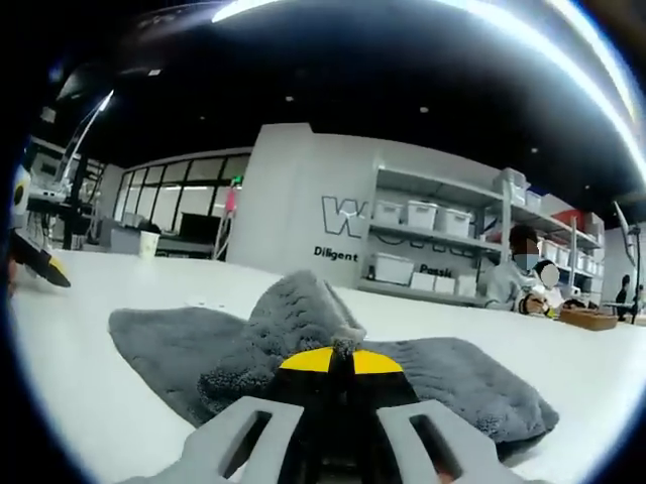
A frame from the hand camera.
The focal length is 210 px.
Which has more distance from the camera: the spot at pixel <254, 211> or the spot at pixel <175, 350>?
A: the spot at pixel <175, 350>
B: the spot at pixel <254, 211>
Answer:
B
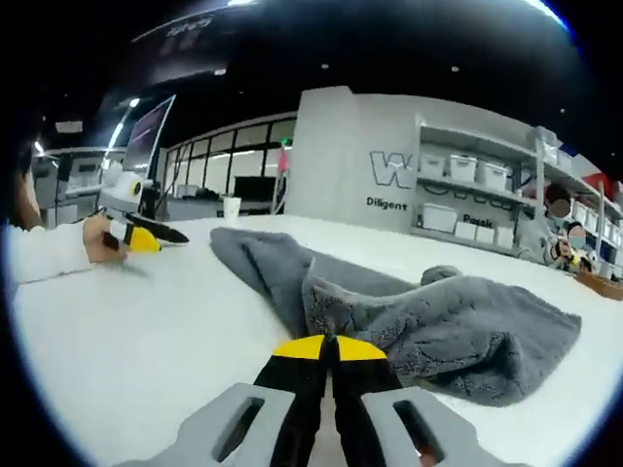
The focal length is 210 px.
Which has more distance from the camera: the spot at pixel <308, 139> or the spot at pixel <223, 256>?
A: the spot at pixel <308, 139>
B: the spot at pixel <223, 256>
Answer:
A
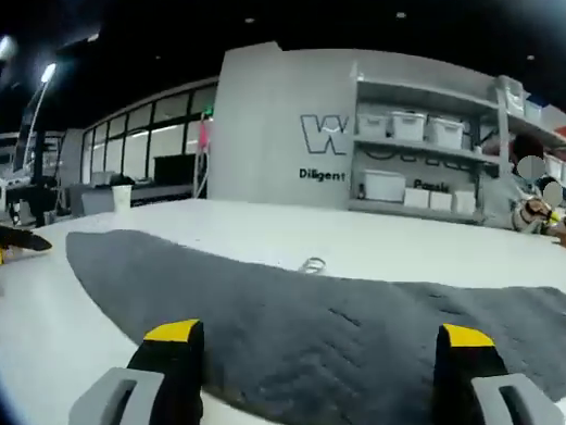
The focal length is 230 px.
Which has more distance from the camera: the spot at pixel <403, 195> or the spot at pixel <253, 157>?
A: the spot at pixel <253, 157>
B: the spot at pixel <403, 195>
Answer:
A
